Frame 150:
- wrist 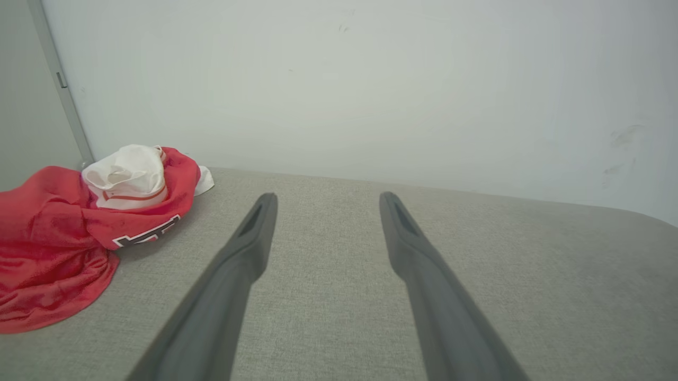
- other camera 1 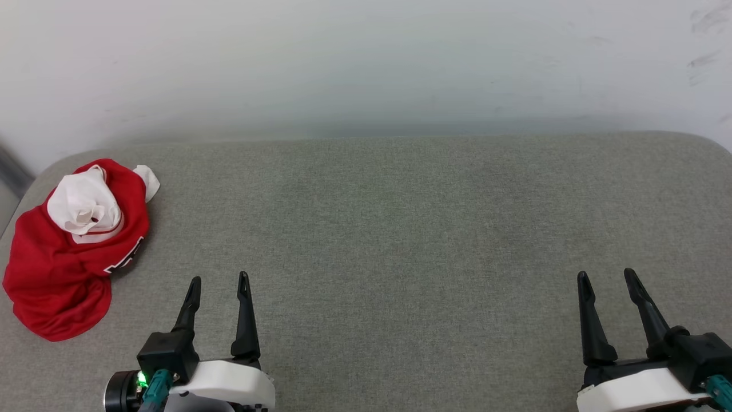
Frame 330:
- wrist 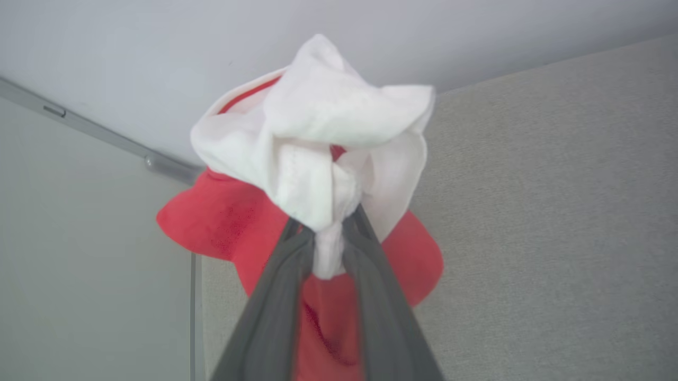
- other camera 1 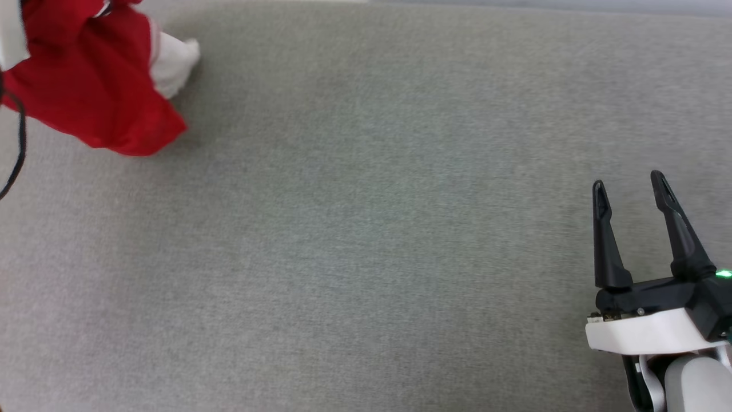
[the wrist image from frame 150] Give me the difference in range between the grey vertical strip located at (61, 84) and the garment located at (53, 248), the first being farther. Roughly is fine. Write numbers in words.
Thirty-seven centimetres.
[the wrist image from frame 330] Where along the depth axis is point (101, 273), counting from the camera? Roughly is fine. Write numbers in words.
Forty-eight centimetres.
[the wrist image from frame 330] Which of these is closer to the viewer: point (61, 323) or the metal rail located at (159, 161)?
Point (61, 323).
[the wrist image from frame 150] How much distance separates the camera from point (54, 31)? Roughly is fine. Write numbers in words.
Fifty-four centimetres.
